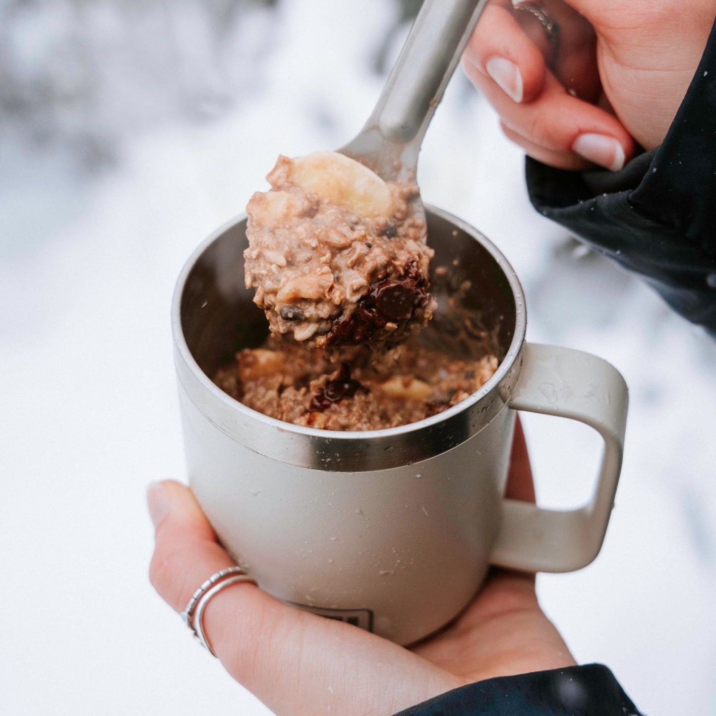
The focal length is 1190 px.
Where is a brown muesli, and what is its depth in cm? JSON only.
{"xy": [351, 386], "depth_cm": 32.5}
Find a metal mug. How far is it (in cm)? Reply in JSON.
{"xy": [387, 482], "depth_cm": 27.2}
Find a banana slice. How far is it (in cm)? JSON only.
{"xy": [343, 183], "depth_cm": 29.5}
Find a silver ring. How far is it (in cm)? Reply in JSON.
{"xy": [205, 597], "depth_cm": 30.5}
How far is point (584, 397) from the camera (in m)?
0.286
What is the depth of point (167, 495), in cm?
33.1
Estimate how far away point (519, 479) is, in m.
0.373
